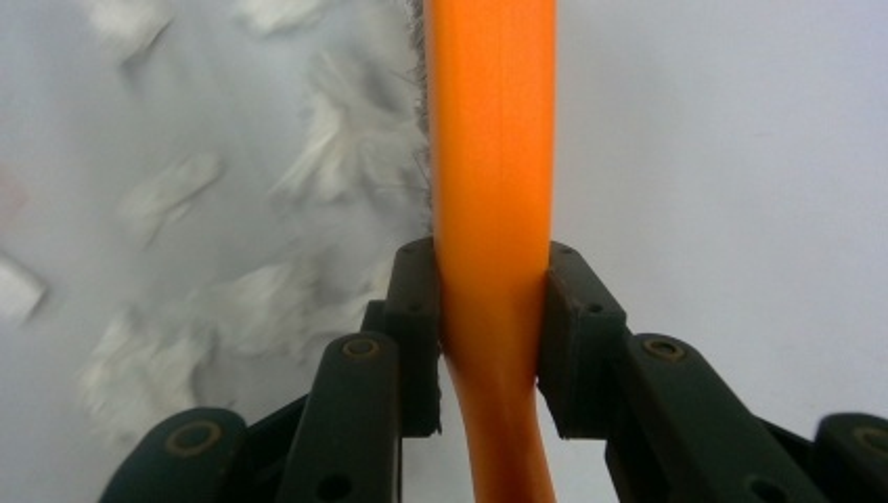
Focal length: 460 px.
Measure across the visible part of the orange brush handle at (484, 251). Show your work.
True span ≈ 2.2 cm
Edge pixels: (436, 251), (547, 251)
Apparent span = 547 - 436 = 111 px
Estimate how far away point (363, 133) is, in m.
0.18
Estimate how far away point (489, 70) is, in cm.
7.9
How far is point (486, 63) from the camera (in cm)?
7.9
